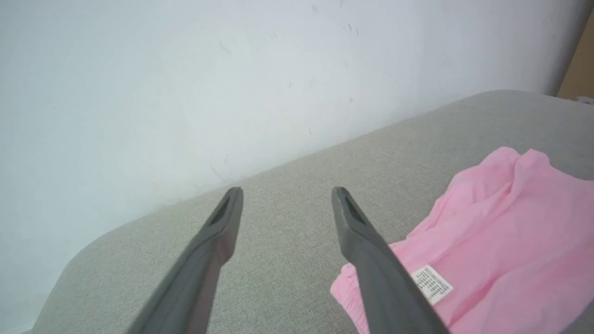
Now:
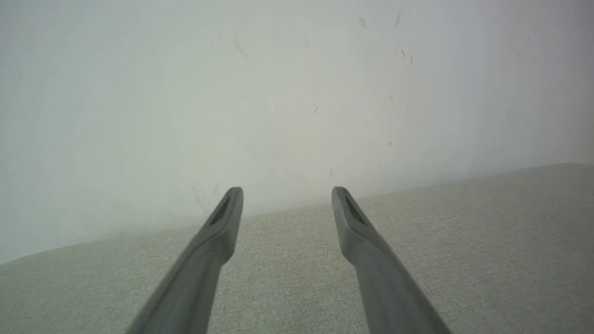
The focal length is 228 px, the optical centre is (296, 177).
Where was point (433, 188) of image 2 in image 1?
[383, 129]
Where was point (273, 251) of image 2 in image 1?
[283, 187]
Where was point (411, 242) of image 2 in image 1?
[365, 165]
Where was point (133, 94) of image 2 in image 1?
[151, 99]
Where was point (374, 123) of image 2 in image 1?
[336, 86]
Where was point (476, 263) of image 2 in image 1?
[399, 169]
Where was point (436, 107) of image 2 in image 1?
[383, 64]
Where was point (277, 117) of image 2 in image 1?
[262, 95]
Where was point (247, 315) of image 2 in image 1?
[279, 217]
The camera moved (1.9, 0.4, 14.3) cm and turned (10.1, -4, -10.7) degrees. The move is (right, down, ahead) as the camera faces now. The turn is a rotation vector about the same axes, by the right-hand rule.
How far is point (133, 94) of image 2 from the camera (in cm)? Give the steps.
Same point in image 1: (151, 99)
Lens distortion: small
With the camera's turn undone = (151, 99) rotated by (-10.1, 4, 10.7) degrees = (191, 122)
Parallax in x = 191 - 133 = 58 px
Pixels from centre = 191 - 296 = -105 px
Depth = (focal length × move right - pixels from centre × move ahead) / parallax = (228 × 1.9 - (-105) × 14.3) / 58 = (433.2 - (-1501.5)) / 58 = 1934.7 / 58 = 33.4 cm
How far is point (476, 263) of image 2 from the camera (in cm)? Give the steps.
Same point in image 1: (399, 169)
Lens distortion: too large to triangulate
Estimated depth ≈ 20.0 cm
